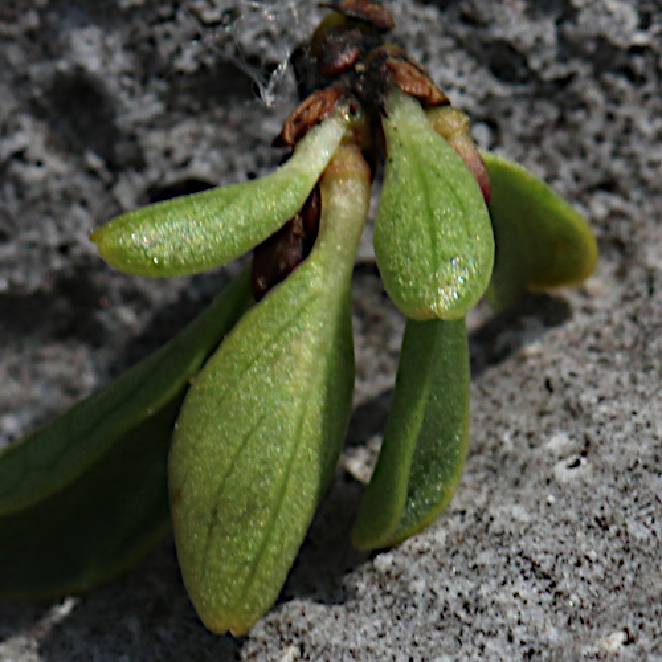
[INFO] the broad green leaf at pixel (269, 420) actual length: 1.7 cm
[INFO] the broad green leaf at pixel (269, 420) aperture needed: 0.5 cm
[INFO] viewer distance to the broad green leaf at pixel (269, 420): 4.4 cm
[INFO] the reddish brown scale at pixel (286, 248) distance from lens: 4.7 cm
